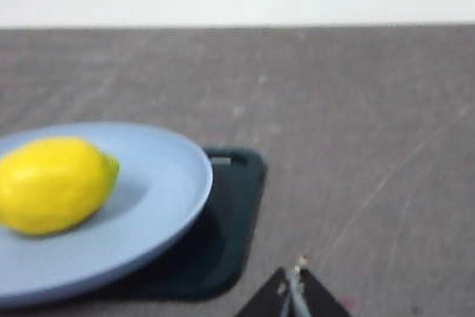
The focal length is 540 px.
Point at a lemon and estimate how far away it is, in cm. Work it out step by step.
Pixel: (48, 185)
Edges: (38, 139), (61, 230)
Span in the image = √((61 - 38)² + (230 - 139)²) = 94 px
Actual span ≈ 5.7 cm
Distance from the camera = focal length · actual span / span in the image = 540 · 5.7 / 94 = 32.7 cm
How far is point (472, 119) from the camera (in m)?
0.483
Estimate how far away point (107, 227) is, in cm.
34.4
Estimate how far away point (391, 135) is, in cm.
46.3
